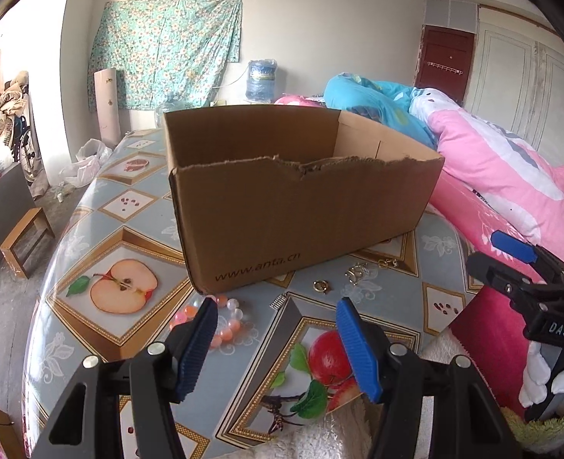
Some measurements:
Operator: Pick the farther one: the fruit-patterned table @ (93, 225) or the spot at pixel (473, 218). Tell me briefly.
Robot: Looks like the spot at pixel (473, 218).
